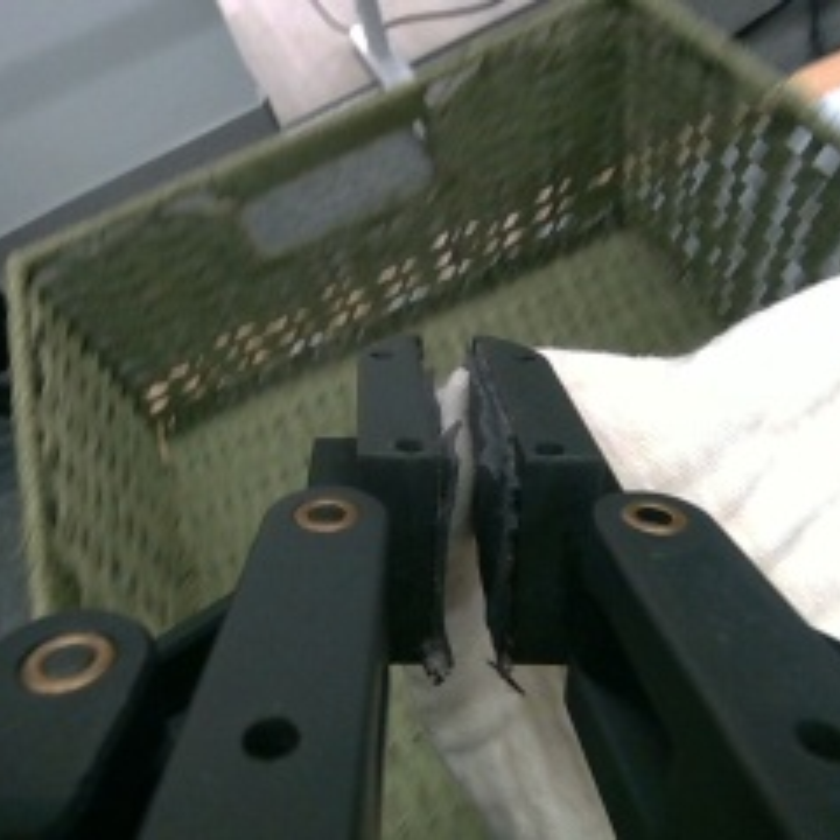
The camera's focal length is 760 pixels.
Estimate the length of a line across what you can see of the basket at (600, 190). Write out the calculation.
Real size ≈ 25.3 cm
Edge pixels: (23, 472), (806, 104)
Size in pixels = sqrt((806 - 23)^2 + (472 - 104)^2) = 865 px
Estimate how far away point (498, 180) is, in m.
0.329
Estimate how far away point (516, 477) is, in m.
0.083
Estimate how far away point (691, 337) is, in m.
0.317
